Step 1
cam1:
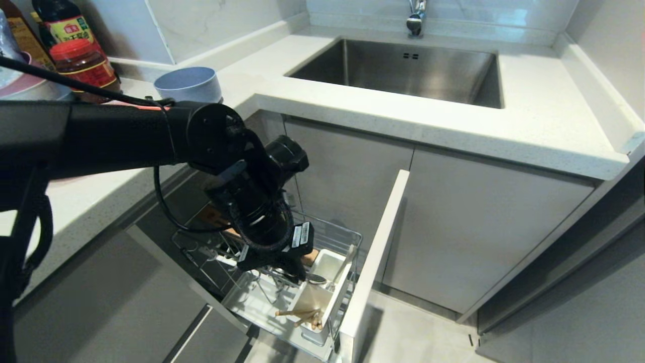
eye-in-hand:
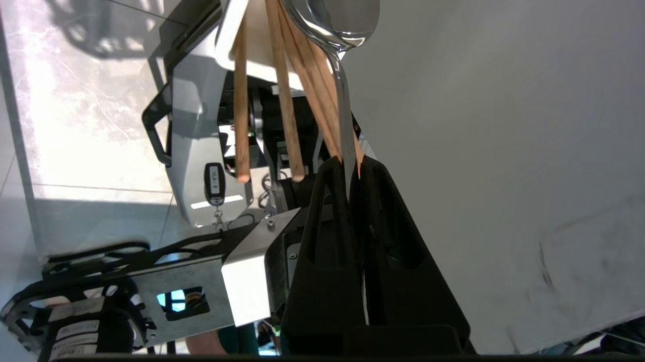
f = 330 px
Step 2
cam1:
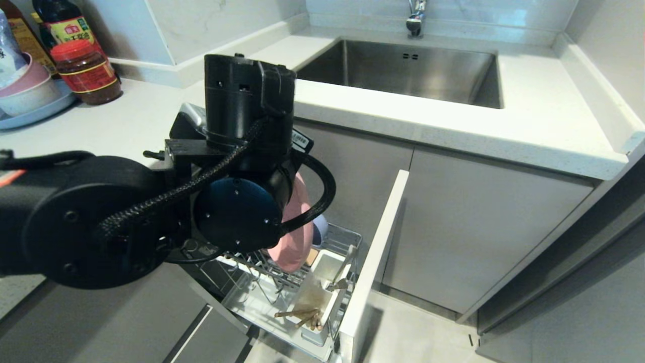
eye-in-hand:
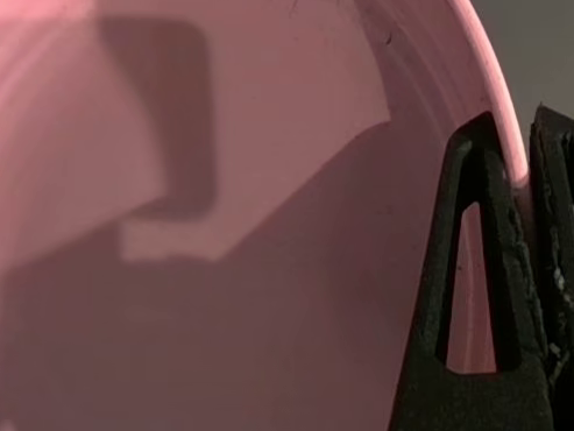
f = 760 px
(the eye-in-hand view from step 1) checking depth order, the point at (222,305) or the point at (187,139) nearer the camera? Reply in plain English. Comparing the point at (222,305) and the point at (187,139), the smaller distance from the camera belongs to the point at (222,305).
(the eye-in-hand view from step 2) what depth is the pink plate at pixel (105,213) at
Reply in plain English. The distance from the camera to the pink plate at pixel (105,213) comes out to 19.2 cm.
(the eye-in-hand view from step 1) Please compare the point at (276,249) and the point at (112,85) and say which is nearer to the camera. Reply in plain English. When the point at (276,249) and the point at (112,85) are compared by distance to the camera, the closer is the point at (276,249).
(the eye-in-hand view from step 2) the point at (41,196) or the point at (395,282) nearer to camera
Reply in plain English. Between the point at (41,196) and the point at (395,282), the one that comes first in depth is the point at (395,282).
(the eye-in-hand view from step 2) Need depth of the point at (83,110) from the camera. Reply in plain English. Measured from the camera, the point at (83,110) is 19.9 cm away.
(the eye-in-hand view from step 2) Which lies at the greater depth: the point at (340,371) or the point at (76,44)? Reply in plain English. Of the point at (340,371) and the point at (76,44), the one sitting further away is the point at (76,44).
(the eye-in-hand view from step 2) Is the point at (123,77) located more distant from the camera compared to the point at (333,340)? Yep
